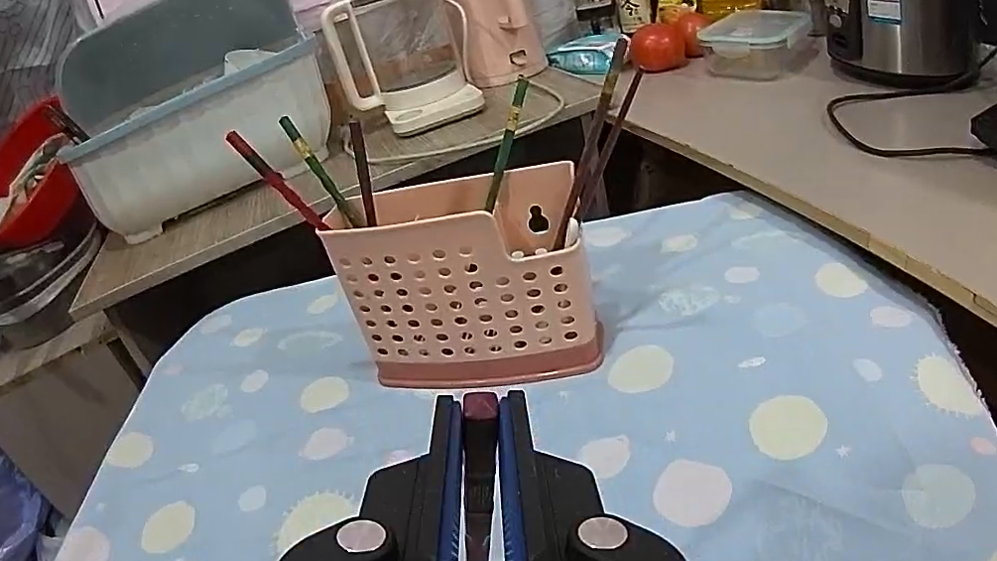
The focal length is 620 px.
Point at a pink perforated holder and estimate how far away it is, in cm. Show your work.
Pixel: (447, 311)
Endpoints: (351, 304), (588, 264)
Span in pixels = sqrt((588 - 351)^2 + (304 - 264)^2) = 240 px
True span: about 18.4 cm
Distance from the camera = focal length * true span / span in pixels = 620 * 18.4 / 240 = 47.5 cm
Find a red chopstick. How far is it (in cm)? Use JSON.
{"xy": [249, 154], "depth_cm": 41.0}
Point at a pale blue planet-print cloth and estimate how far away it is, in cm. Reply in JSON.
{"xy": [778, 405], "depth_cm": 37.4}
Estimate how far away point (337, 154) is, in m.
0.898
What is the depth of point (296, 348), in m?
0.592
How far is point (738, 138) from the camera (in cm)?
66.3
